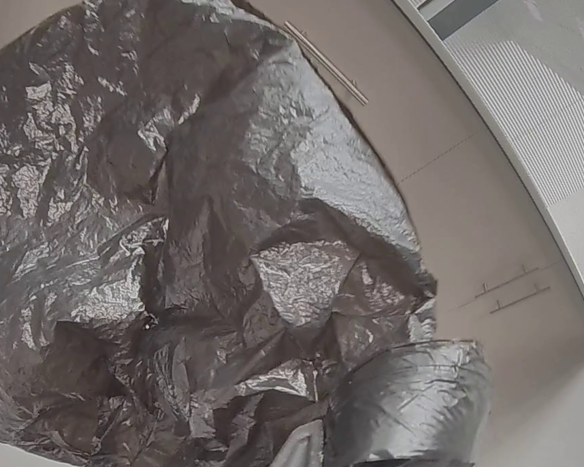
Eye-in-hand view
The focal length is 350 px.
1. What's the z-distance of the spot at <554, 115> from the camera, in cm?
approximately 86.4 centimetres
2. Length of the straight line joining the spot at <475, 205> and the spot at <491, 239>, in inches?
approximately 3.8 inches
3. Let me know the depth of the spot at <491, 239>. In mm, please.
approximately 606 millimetres
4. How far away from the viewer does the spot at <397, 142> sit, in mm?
approximately 513 millimetres
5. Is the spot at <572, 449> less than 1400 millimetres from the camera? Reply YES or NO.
YES
